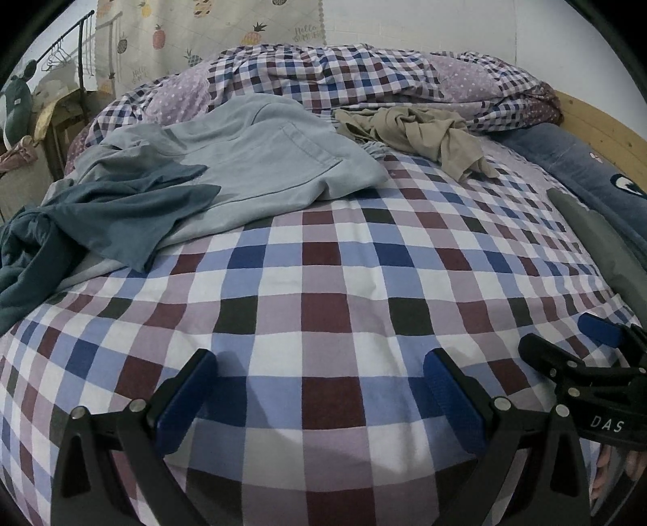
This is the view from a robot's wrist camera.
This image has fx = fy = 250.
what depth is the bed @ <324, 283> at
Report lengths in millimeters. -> 143 mm
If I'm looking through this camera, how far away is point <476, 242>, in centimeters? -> 18.2 cm
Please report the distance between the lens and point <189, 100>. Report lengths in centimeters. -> 46.6 cm
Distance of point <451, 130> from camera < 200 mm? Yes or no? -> no
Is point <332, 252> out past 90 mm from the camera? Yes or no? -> yes
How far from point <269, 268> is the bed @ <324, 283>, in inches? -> 1.5 in
